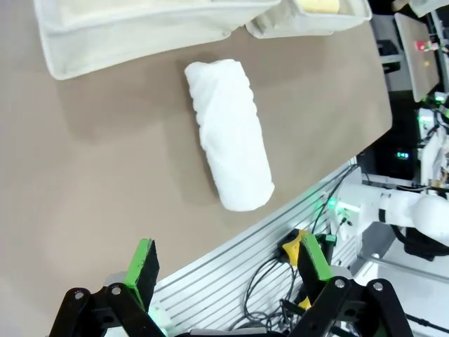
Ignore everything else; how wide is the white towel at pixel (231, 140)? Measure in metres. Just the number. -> 0.082
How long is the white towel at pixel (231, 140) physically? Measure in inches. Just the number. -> 7.9
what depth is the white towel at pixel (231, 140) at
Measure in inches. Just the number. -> 12.7
